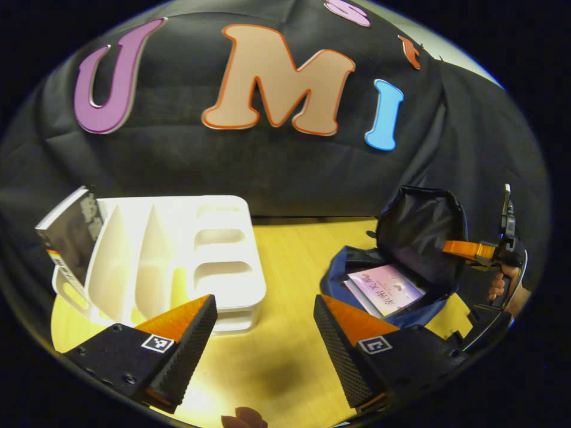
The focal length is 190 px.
The 3D distance between the white bookshelf at (173, 255) and the schoolbag at (417, 228) comes to 22.1 inches.
As far as I can tell, the white bookshelf at (173, 255) is 15.3 inches from the camera.
The direct distance between pixel (121, 126) and the table at (281, 279) works out to 21.7 inches.
Measured from the camera, pixel (404, 158) is 24.9 inches away.
The distance from pixel (140, 195) to pixel (385, 107) is 31.2 inches.
